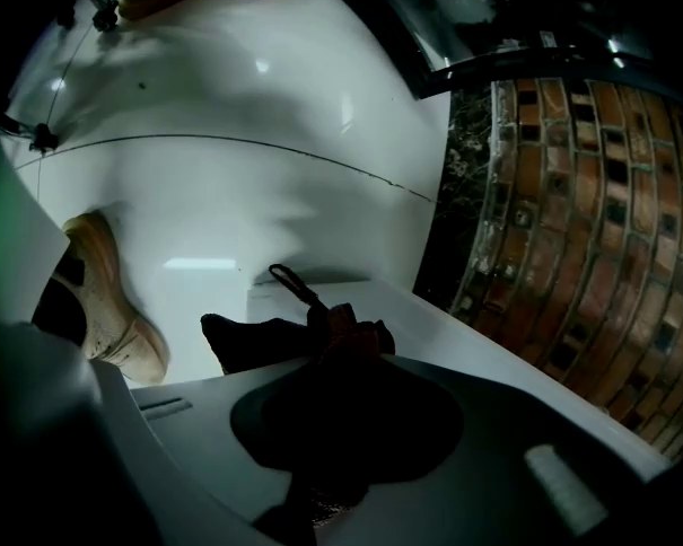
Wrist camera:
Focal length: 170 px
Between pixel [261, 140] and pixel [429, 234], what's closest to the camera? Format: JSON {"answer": "pixel [261, 140]"}
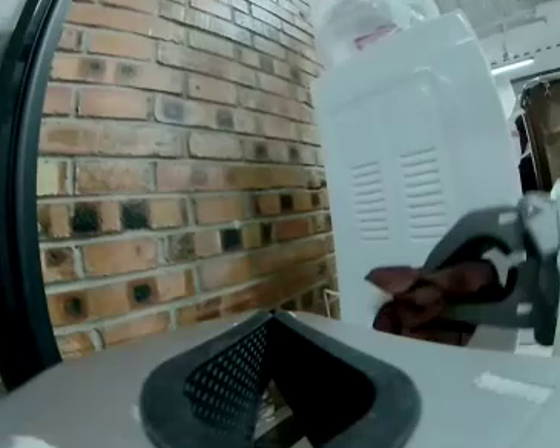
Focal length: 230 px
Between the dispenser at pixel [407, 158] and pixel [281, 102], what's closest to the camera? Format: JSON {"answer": "dispenser at pixel [407, 158]"}
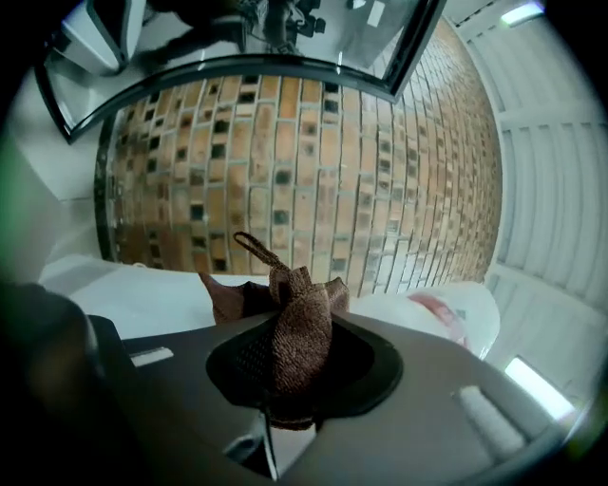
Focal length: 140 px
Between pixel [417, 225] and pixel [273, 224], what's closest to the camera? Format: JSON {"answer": "pixel [273, 224]"}
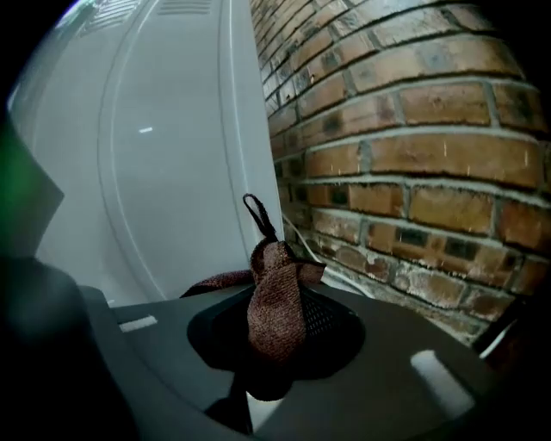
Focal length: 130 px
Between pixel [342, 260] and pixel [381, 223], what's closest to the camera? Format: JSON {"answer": "pixel [381, 223]"}
